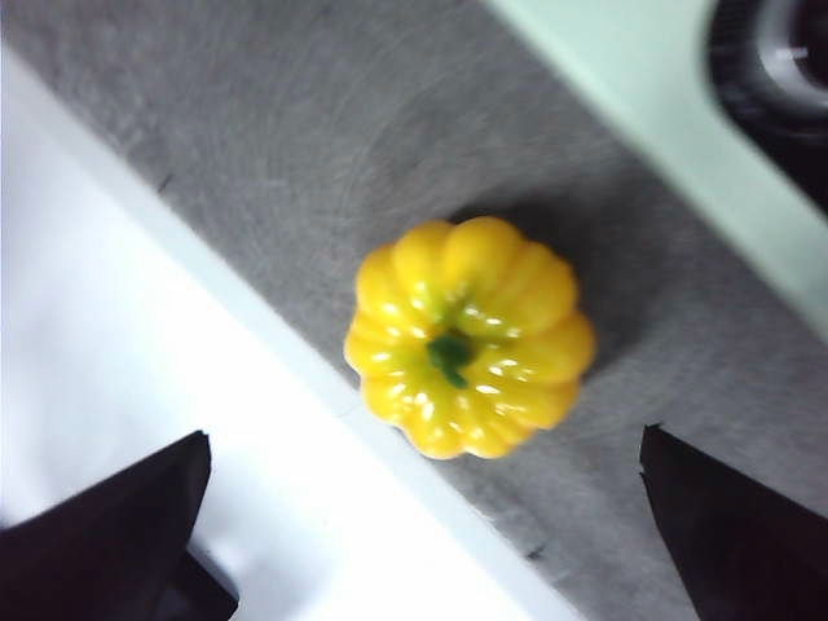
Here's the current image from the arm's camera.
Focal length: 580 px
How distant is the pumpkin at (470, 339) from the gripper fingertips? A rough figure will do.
6 cm

